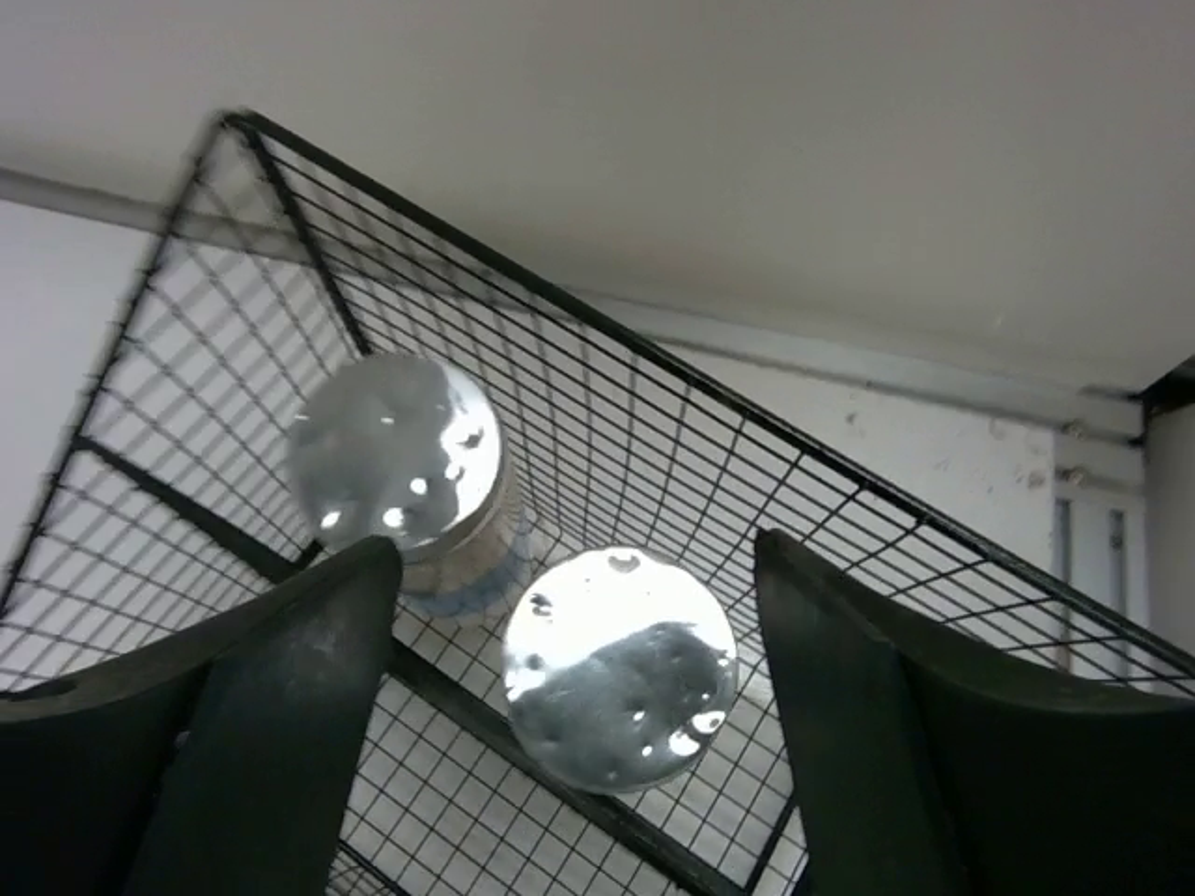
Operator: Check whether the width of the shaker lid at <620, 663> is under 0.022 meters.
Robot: no
